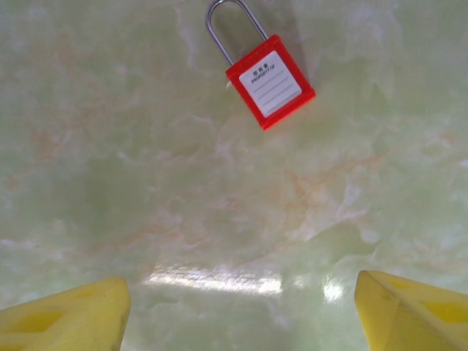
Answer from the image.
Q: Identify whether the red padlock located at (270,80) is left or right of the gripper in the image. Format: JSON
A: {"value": "right"}
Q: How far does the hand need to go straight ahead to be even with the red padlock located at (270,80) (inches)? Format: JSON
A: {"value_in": 4.4}
